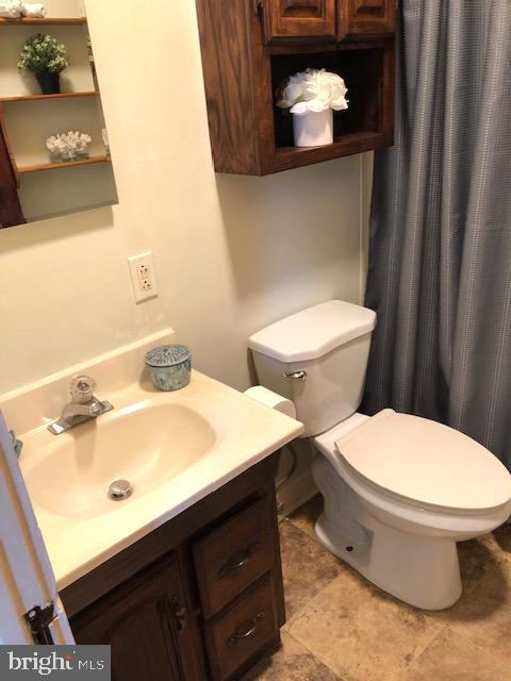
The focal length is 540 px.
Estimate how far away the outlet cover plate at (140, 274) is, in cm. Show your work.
Edges: (139, 254), (148, 300)
Actual span: about 11.8 cm
Span in pixels = sqrt((148 - 139)^2 + (300 - 254)^2) = 47 px
Depth = focal length * actual span / span in pixels = 540 * 11.8 / 47 = 135.6 cm
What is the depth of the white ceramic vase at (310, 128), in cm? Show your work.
Edges: (293, 128), (333, 128)
Actual span: about 10.4 cm
Span in pixels = 333 - 293 = 40 px
Depth = focal length * actual span / span in pixels = 540 * 10.4 / 40 = 140.4 cm
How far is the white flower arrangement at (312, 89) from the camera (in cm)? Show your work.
Edges: (279, 96), (347, 89)
Actual span: about 17.2 cm
Span in pixels = sqrt((347 - 279)^2 + (96 - 89)^2) = 68 px
Depth = focal length * actual span / span in pixels = 540 * 17.2 / 68 = 136.6 cm
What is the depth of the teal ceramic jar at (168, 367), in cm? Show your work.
Edges: (168, 344), (168, 391)
Actual span: about 12.0 cm
Span in pixels = 391 - 344 = 47 px
Depth = focal length * actual span / span in pixels = 540 * 12.0 / 47 = 137.9 cm
